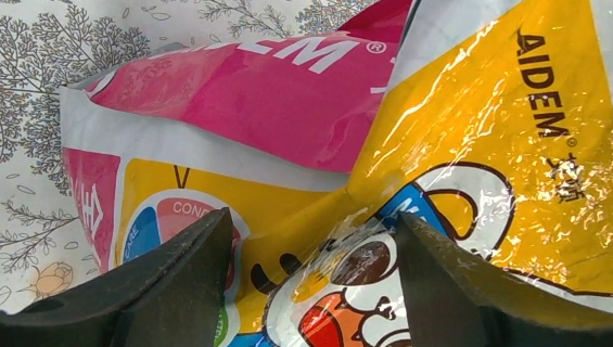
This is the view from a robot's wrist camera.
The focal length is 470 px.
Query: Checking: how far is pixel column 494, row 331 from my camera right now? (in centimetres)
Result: About 6.7 cm from the camera.
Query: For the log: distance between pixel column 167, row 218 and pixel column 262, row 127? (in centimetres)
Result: About 4.9 cm, straight-line.
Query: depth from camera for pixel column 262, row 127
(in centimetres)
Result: Close to 14.4 cm.
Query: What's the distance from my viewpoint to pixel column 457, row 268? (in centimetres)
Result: I'd say 9.5 cm.
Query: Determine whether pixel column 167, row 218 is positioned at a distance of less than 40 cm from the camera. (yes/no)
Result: yes
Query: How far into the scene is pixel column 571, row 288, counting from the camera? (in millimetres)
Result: Close to 144 mm.
